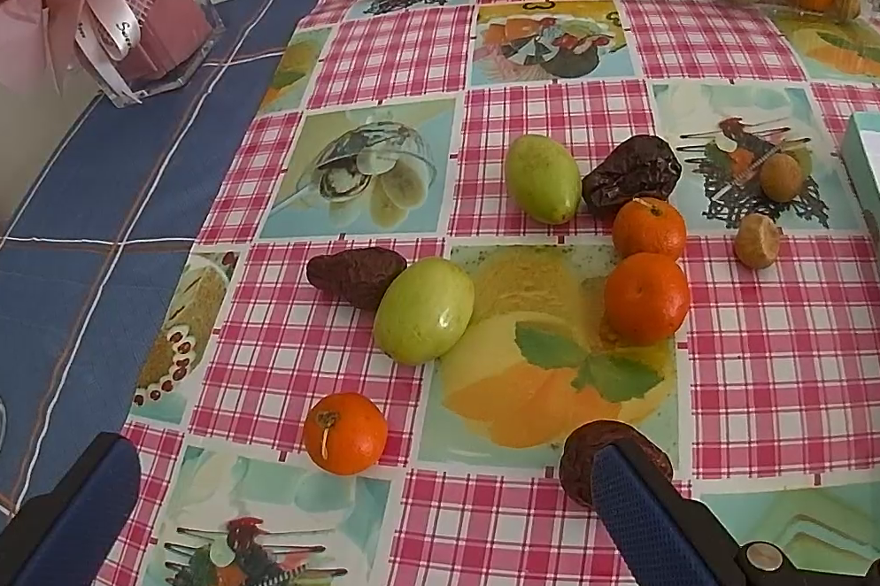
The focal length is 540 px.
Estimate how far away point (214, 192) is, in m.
0.383
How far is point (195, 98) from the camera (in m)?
0.478
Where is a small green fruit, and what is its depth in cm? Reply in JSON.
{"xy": [422, 316], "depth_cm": 23.1}
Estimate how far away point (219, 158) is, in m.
0.407
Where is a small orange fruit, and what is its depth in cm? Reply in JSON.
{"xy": [343, 431], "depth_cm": 21.6}
